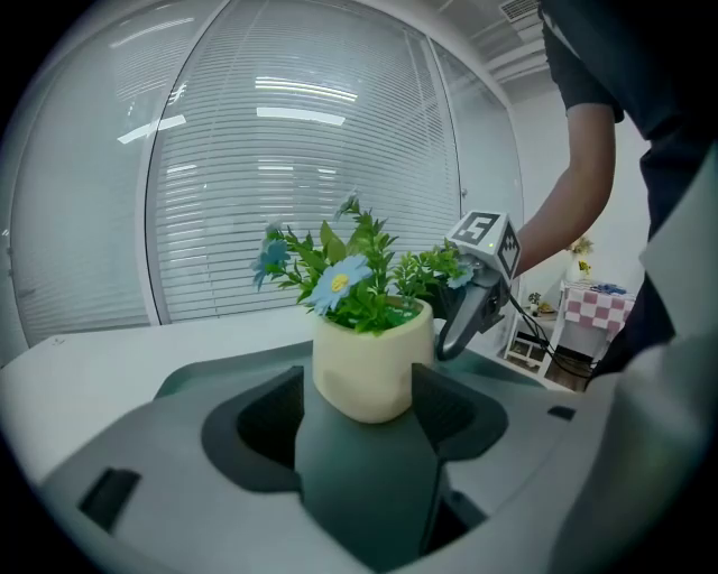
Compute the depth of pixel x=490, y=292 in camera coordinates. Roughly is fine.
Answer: 16 cm.
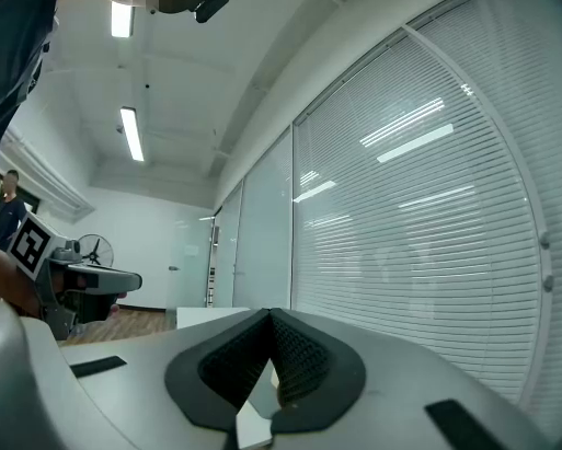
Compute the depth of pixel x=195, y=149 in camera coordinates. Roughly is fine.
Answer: 299 cm.
